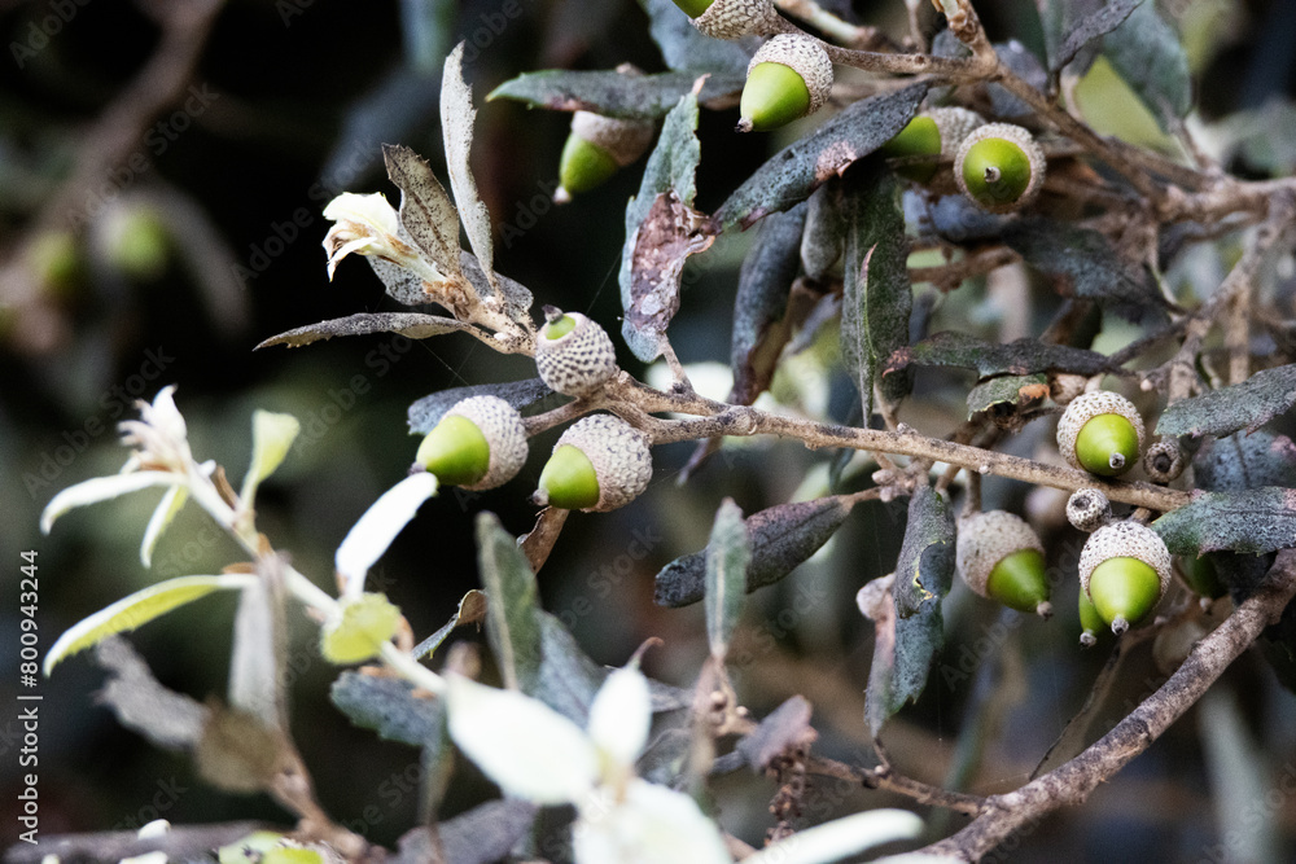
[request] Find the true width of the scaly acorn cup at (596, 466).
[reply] 1.4 cm
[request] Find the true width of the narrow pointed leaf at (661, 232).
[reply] 1.4 cm
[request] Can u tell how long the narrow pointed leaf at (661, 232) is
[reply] About 4.3 cm.
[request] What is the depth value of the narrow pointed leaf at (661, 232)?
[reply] Close to 26.1 cm.
